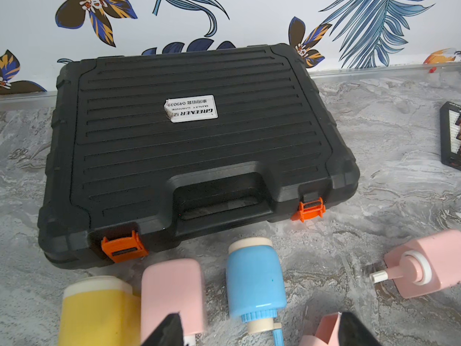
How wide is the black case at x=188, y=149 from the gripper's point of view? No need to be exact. About 35 centimetres across.
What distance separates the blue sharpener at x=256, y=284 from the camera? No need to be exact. It's 23 centimetres away.
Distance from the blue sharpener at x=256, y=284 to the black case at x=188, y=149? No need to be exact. approx 17 centimetres
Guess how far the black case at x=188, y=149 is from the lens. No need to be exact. 30 centimetres.
